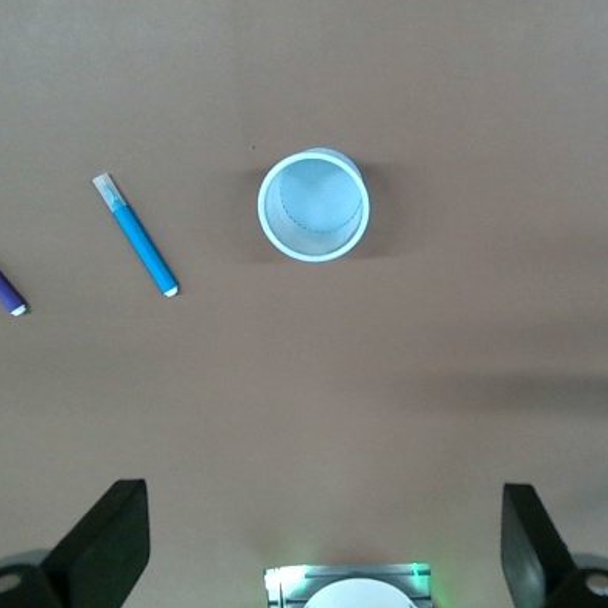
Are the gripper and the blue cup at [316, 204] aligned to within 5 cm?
no
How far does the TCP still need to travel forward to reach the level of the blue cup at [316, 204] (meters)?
approximately 0.425 m
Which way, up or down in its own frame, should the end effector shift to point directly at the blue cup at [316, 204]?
up
